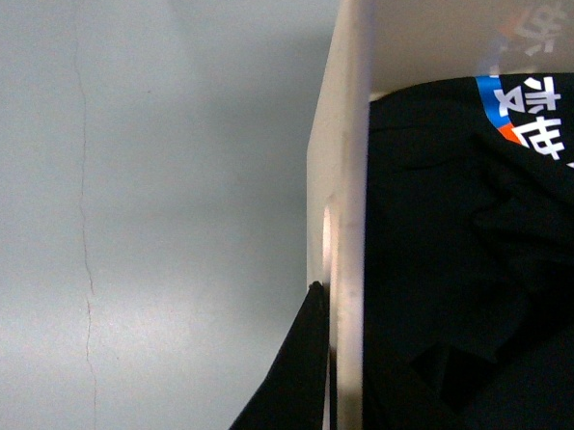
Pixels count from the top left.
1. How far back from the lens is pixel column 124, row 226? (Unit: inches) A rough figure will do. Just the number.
13
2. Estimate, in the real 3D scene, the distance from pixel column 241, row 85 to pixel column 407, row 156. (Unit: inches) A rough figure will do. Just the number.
7
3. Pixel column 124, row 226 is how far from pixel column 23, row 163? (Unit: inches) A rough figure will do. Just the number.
4
